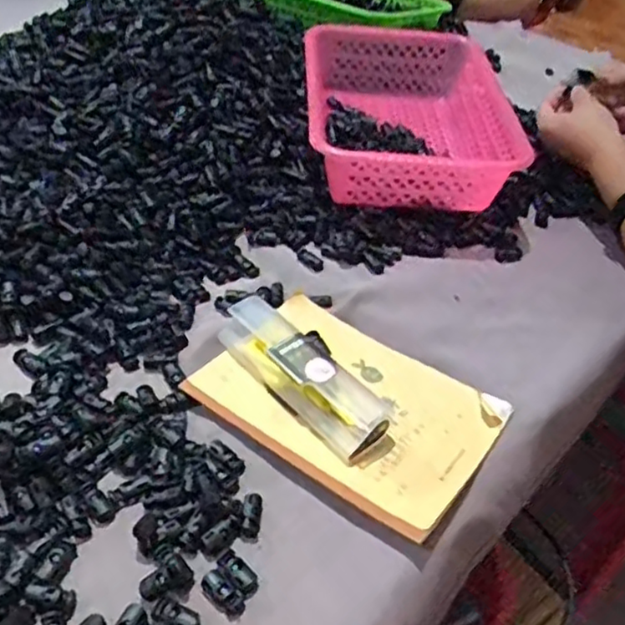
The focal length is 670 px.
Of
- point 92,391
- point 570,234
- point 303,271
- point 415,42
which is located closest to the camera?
point 92,391

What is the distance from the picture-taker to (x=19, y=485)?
42.3 cm

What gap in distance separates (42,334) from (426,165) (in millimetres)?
365

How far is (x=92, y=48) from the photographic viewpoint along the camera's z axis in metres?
0.78

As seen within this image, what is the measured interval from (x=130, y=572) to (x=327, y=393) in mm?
170

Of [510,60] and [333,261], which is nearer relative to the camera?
[333,261]

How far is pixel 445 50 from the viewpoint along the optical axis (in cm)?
79.7

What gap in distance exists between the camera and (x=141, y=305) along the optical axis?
55.7 cm

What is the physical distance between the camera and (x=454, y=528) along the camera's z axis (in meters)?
0.45

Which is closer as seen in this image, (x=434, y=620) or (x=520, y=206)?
(x=434, y=620)

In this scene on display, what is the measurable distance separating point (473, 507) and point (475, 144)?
0.42 metres

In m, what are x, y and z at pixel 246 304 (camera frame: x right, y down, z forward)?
(-0.053, -0.006, 0.534)

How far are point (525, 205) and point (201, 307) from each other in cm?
38.1

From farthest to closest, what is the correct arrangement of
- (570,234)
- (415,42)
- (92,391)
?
(415,42) → (570,234) → (92,391)

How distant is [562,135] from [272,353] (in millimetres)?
458

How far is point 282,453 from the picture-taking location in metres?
0.47

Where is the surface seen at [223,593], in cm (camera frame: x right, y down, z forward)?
(-5.2, 16.4, 38.9)

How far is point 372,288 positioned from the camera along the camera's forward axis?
591 mm

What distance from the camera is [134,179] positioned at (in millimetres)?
656

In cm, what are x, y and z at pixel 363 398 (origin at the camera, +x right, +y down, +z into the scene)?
(3.7, 6.1, 47.5)

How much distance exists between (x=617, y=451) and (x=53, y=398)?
2.086 feet

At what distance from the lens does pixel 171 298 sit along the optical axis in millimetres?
591
